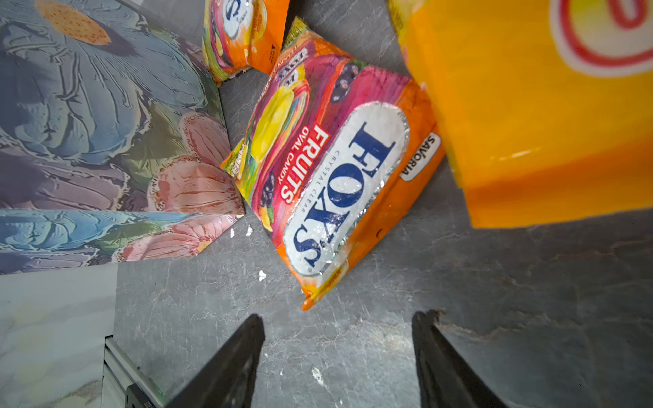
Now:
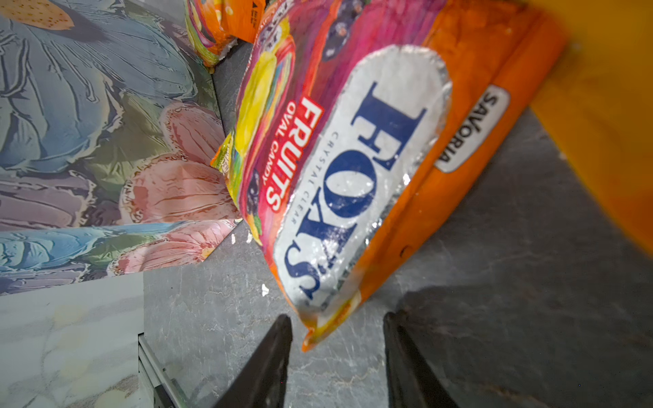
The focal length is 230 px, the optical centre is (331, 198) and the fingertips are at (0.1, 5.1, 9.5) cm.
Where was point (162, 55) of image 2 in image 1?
[179, 70]
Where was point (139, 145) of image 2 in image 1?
[163, 146]
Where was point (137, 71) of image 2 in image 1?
[160, 83]
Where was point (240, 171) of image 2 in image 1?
[255, 173]
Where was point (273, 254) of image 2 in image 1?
[283, 236]
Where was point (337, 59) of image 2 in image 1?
[341, 103]
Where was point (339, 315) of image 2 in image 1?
[331, 279]
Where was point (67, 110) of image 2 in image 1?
[109, 113]
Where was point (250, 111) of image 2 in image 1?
[268, 128]
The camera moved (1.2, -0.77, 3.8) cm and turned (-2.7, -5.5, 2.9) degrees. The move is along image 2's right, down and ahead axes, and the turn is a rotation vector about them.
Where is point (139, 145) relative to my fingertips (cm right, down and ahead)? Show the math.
Match in image 1: (163, 146)
Lens distortion: small
With the camera's turn undone = (163, 146) rotated by (2.7, 5.5, -2.9) degrees = (191, 146)
Parallax in x = 191 - 139 = 52 px
Pixels from centre = 191 - 331 = -140 px
Depth = (focal length × move right - pixels from centre × move ahead) / parallax = (230 × 1.2 - (-140) × 3.8) / 52 = (276 - (-532)) / 52 = 808 / 52 = 15.5 cm
Right of the camera ≈ -13.0 cm
Down from the camera ≈ -3.3 cm
From the fingertips = (right, down, depth) - fingertips = (-13.0, -3.3, 15.5) - (0.1, 5.1, 9.5) = (-13.1, -8.4, 6.0) cm
Would closing now pinch that exact spot? no
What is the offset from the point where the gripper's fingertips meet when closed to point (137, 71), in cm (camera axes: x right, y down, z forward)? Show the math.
Match in image 1: (160, 83)
Lens distortion: small
With the camera's turn undone = (160, 83) rotated by (2.7, 5.5, -2.9) degrees = (183, 85)
Parallax in x = 183 - 137 = 46 px
Pixels from centre = 183 - 331 = -148 px
Depth = (focal length × move right - pixels from centre × move ahead) / parallax = (230 × 1.2 - (-148) × 3.8) / 46 = (276 - (-562.4)) / 46 = 838.4 / 46 = 18.2 cm
Right of the camera ≈ -15.5 cm
Down from the camera ≈ -9.3 cm
From the fingertips = (right, down, depth) - fingertips = (-15.5, -9.3, 18.2) - (0.1, 5.1, 9.5) = (-15.6, -14.4, 8.7) cm
Would closing now pinch that exact spot? no
